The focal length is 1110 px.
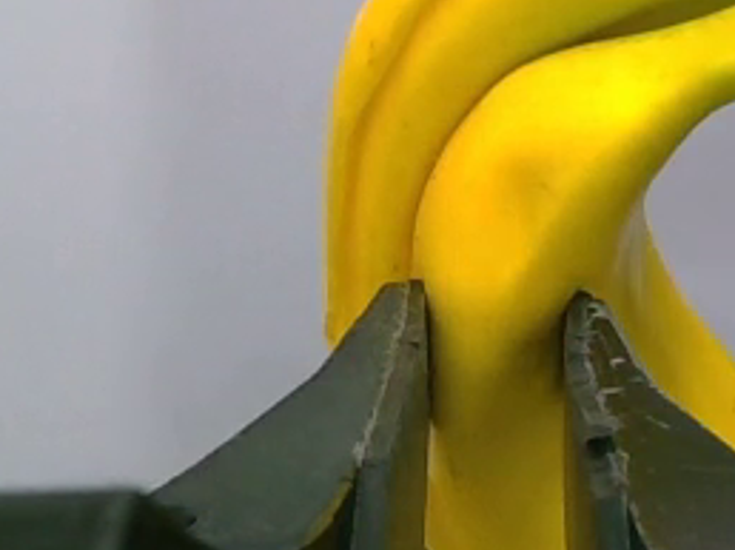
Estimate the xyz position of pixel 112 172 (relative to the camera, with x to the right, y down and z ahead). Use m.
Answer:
(-0.147, -0.061, 0.671)

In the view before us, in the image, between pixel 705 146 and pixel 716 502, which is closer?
pixel 716 502

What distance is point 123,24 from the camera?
0.668m

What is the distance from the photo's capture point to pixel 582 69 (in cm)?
12.5

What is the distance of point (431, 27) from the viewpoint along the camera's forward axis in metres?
0.132

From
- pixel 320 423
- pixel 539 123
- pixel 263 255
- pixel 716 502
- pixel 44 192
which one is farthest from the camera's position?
pixel 263 255

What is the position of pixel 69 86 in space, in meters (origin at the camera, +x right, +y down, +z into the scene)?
(-0.166, -0.107, 0.647)

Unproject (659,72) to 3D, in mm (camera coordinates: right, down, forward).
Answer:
(33, -23, 121)

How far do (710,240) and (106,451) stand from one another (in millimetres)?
462

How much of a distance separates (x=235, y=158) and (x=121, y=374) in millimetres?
155

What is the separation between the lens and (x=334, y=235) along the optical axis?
15.2cm

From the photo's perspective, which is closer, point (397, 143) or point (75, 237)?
point (397, 143)

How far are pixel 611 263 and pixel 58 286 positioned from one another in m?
0.554

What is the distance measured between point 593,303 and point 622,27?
0.034m

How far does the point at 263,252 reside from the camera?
29.93 inches

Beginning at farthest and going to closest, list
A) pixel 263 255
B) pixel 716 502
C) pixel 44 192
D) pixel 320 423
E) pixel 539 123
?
pixel 263 255
pixel 44 192
pixel 539 123
pixel 320 423
pixel 716 502

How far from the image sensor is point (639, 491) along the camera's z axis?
0.275 ft

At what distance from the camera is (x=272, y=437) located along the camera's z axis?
0.100m

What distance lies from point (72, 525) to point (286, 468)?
54 millimetres

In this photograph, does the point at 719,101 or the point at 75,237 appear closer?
the point at 719,101

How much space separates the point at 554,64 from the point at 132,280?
1.908ft

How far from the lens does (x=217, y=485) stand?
8.8 cm

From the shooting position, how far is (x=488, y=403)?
0.462 ft
